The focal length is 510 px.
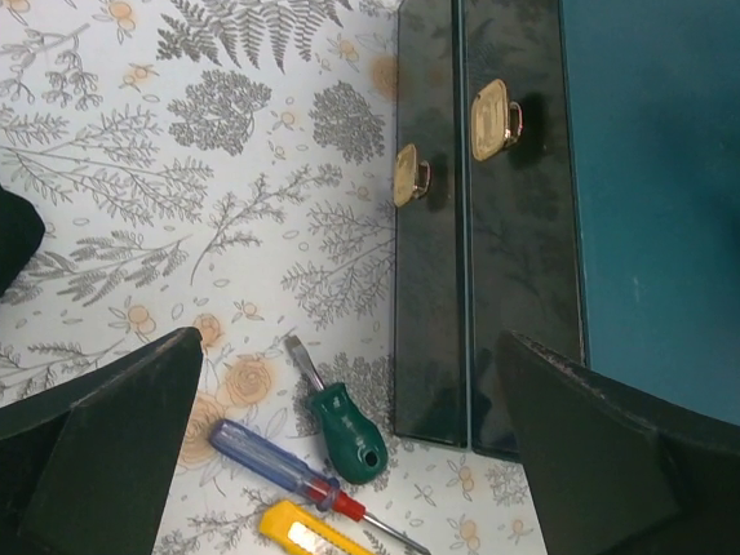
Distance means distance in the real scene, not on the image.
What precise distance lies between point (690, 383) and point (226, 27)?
343mm

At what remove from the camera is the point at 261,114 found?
33.9cm

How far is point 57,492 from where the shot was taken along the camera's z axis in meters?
0.076

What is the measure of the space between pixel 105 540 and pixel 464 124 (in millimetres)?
262

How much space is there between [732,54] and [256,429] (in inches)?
13.97

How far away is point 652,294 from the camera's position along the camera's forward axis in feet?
0.754

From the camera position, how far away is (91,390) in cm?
9.3

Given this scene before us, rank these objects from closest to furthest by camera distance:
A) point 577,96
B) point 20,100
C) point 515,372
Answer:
point 515,372 < point 577,96 < point 20,100

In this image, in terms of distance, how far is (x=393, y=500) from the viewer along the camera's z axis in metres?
0.326

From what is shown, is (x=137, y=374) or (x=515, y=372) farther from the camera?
(x=515, y=372)

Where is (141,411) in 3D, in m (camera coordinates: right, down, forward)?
(-0.049, 0.029, 0.106)

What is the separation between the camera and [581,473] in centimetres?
9.7

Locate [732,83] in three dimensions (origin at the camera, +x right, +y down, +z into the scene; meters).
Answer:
(0.207, -0.111, 0.294)

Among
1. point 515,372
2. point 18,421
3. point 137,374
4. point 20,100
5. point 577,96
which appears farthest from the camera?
point 20,100

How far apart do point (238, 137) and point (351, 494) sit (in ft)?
0.787

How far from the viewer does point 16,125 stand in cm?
27.3

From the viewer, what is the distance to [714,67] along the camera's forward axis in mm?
289

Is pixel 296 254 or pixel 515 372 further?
pixel 296 254

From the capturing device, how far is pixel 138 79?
0.307 metres

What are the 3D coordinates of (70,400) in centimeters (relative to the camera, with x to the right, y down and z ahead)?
(-5.3, 2.2, 8.7)

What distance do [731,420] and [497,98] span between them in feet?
0.614

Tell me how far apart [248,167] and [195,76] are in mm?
68

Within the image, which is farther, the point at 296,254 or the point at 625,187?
the point at 296,254
